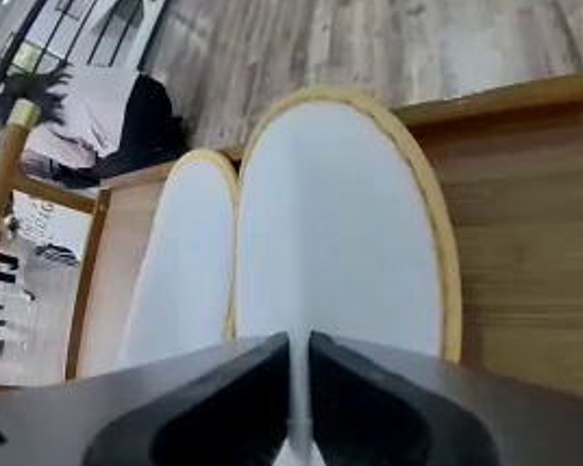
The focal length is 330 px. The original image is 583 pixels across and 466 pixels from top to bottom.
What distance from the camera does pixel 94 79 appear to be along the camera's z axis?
1154mm

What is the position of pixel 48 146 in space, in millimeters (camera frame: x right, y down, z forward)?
(-1117, -356, 1285)

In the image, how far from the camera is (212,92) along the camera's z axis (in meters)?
1.578

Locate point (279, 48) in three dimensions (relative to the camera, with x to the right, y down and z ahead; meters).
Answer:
(-0.058, -0.806, 1.306)

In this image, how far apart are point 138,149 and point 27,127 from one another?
110.2 centimetres

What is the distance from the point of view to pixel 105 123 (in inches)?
46.65

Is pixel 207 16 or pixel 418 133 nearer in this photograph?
pixel 418 133

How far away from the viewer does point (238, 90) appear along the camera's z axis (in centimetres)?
142.7

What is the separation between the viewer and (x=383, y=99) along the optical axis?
92.7 centimetres

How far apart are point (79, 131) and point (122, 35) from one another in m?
1.819

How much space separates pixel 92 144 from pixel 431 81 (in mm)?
1340

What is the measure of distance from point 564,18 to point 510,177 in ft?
3.123

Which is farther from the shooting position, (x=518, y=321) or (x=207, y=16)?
(x=207, y=16)

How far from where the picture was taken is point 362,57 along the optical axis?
3.307ft

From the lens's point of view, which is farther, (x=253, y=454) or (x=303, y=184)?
(x=303, y=184)

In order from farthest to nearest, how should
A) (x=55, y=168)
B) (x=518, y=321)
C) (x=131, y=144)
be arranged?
(x=55, y=168) → (x=131, y=144) → (x=518, y=321)

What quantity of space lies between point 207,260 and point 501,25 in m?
1.015

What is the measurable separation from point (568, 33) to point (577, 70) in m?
0.121

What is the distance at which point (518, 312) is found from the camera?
0.366ft

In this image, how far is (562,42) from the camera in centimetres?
60.2

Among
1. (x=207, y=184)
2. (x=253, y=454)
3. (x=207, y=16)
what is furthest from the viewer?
(x=207, y=16)

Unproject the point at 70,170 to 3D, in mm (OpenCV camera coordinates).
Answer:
(-1187, -297, 1564)

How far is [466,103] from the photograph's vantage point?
127mm
